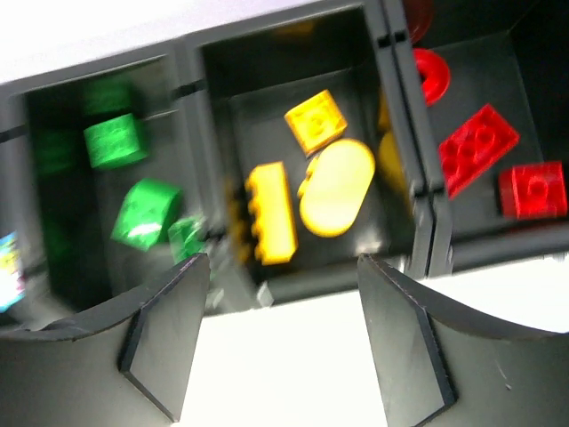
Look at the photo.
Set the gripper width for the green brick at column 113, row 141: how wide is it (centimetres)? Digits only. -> 4.4
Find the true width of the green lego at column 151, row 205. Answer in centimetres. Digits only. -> 3.9
